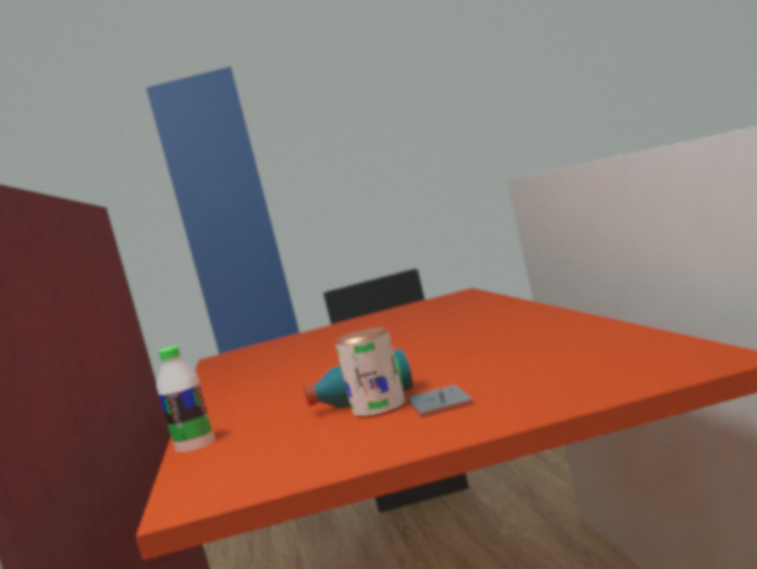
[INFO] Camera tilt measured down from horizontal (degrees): 5°
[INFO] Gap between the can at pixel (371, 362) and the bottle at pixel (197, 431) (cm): 21.7cm
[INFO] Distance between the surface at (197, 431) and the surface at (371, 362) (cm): 28.3cm
